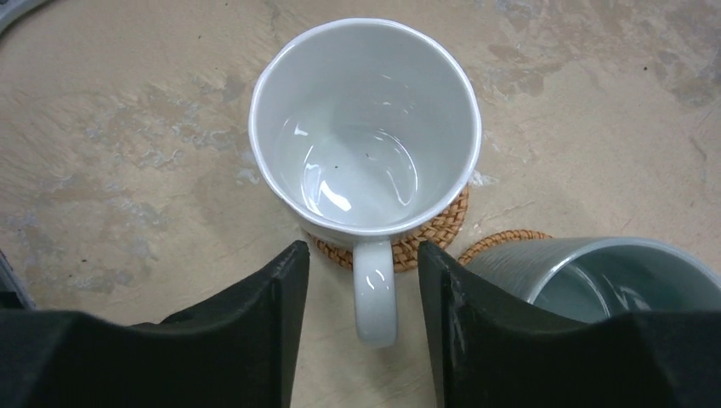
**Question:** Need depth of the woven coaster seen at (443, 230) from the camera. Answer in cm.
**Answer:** about 22 centimeters

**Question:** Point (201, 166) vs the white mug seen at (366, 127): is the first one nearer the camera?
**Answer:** no

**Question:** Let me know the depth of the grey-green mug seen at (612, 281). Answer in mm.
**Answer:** about 184 millimeters

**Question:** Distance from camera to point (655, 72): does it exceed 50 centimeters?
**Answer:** no

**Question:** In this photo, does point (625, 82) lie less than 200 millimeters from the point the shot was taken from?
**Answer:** no

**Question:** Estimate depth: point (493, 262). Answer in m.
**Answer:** about 0.18 meters

